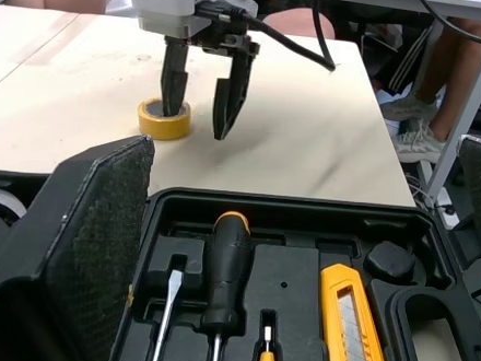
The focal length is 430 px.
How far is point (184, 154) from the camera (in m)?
0.376
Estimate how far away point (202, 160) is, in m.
0.374
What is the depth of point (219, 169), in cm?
36.7
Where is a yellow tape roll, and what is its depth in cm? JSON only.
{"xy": [164, 129], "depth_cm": 38.6}
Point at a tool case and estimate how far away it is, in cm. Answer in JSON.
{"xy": [69, 326], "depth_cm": 6.0}
